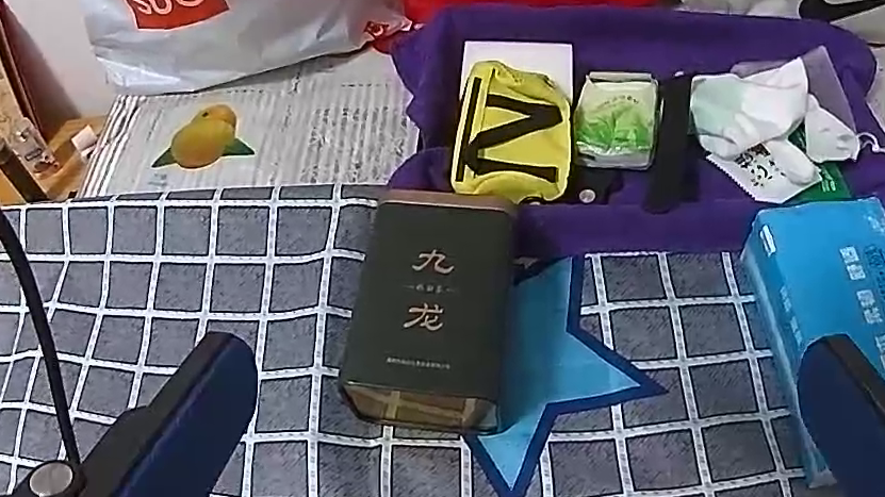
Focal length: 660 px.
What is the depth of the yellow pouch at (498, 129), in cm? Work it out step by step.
True size ≈ 7.5 cm
Edge pixels: (458, 123), (572, 142)
Size in pixels = √((572 - 458)² + (142 - 123)²) = 116 px
Distance from the camera = focal length · true size / size in pixels = 660 · 7.5 / 116 = 42.7 cm
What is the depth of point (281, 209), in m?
0.413
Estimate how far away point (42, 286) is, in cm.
37.5
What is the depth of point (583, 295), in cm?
39.1
